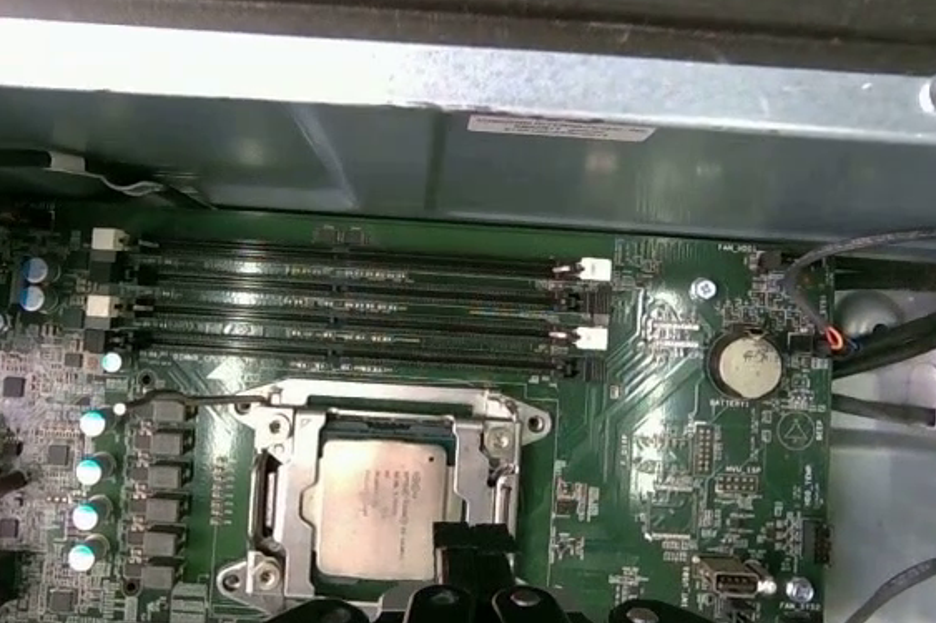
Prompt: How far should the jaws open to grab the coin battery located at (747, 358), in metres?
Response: 0.023 metres

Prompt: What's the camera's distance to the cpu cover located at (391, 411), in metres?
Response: 0.208 metres

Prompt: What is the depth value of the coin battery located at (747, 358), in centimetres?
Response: 20.6 centimetres

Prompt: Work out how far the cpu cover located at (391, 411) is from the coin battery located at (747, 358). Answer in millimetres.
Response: 113 millimetres

